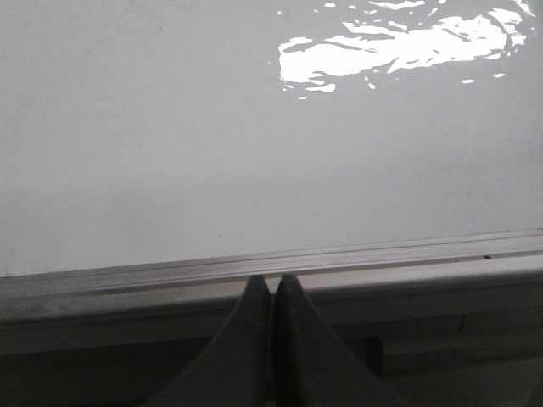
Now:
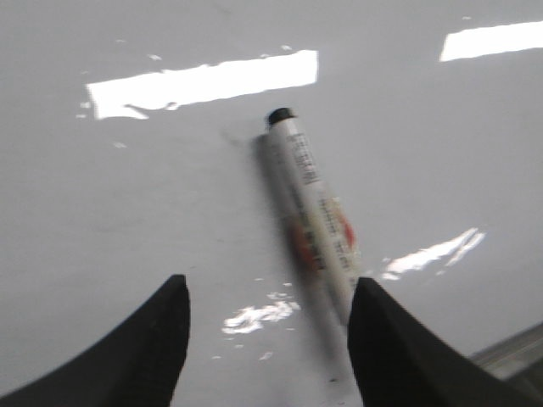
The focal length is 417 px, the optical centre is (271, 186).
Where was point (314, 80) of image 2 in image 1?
out of view
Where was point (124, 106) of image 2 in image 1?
out of view
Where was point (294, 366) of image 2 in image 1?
out of view
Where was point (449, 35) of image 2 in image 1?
out of view
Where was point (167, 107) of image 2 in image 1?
out of view
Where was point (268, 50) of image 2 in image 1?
out of view
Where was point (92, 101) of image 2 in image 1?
out of view
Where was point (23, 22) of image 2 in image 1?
out of view
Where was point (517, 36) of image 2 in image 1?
out of view
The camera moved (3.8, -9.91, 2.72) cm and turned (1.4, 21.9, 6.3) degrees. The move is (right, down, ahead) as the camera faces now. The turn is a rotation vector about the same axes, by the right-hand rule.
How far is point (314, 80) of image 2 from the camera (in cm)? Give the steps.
Same point in image 1: out of view, so can't triangulate
Estimated depth ≈ 22.9 cm
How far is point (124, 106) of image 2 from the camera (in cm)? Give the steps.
Same point in image 1: out of view, so can't triangulate
Estimated depth ≈ 19.1 cm
